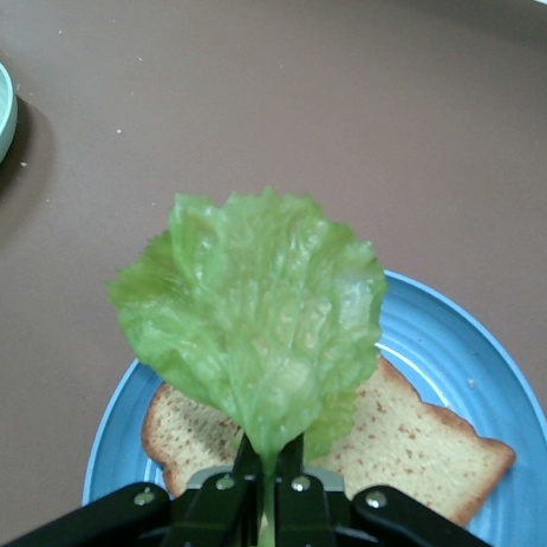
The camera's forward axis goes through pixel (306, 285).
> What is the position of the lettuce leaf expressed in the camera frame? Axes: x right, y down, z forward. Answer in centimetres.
(-1.7, 0.6, 13.9)
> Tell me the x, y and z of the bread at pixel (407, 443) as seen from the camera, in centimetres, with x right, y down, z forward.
(4.2, 6.6, 19.1)
